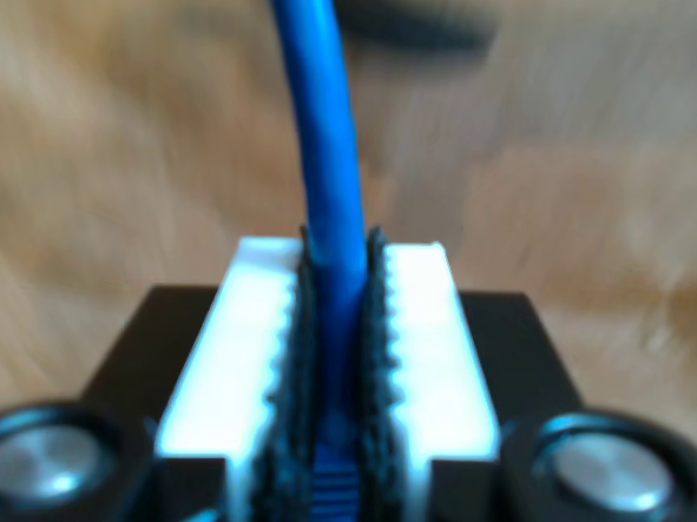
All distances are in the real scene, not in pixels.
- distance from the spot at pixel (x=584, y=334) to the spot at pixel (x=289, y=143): 9 cm
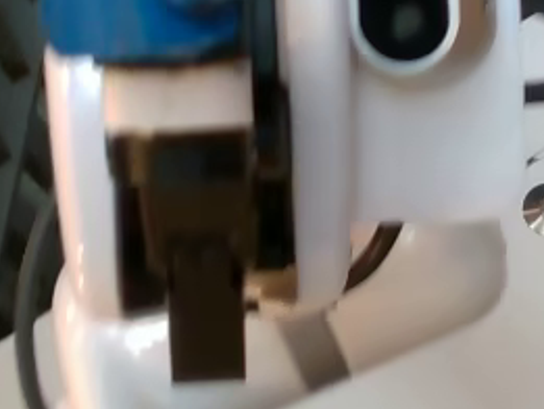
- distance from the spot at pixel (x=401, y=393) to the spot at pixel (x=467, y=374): 9 cm
